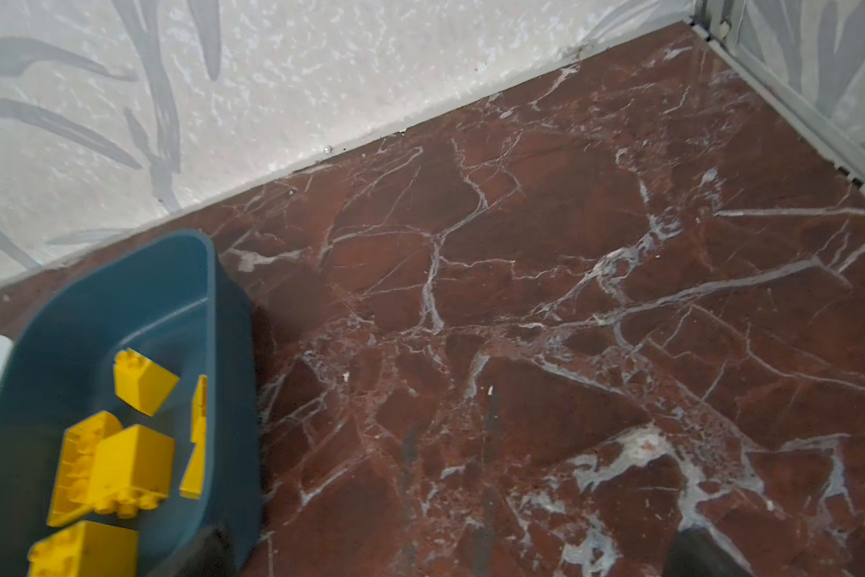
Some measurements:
| claw tip to the teal tub @ [57, 336] distance | 38.4 centimetres. |
